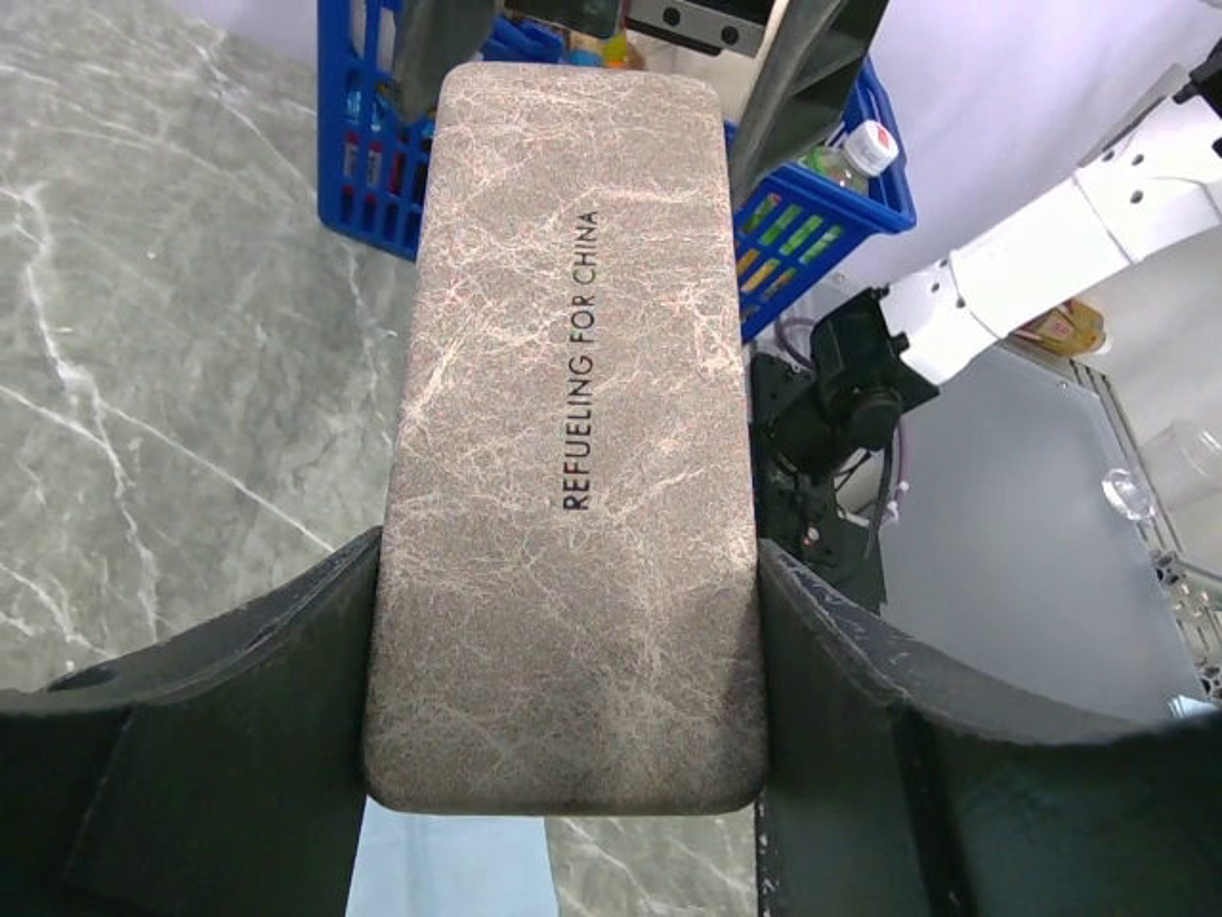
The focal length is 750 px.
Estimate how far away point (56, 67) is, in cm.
51.6
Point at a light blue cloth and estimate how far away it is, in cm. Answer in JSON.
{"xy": [422, 864], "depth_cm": 35.3}
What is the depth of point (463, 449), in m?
0.132
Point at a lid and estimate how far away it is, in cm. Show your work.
Position in the image: (871, 148)
Edge pixels: (853, 129), (888, 165)
Size in pixels = √((888 − 853)² + (165 − 129)²) = 50 px
Actual size ≈ 3.1 cm
Depth = focal length × actual size ÷ size in pixels = 750 × 3.1 ÷ 50 = 46.5 cm
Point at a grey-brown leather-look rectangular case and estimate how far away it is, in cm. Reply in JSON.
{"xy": [566, 650], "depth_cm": 12.0}
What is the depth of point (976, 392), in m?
0.805
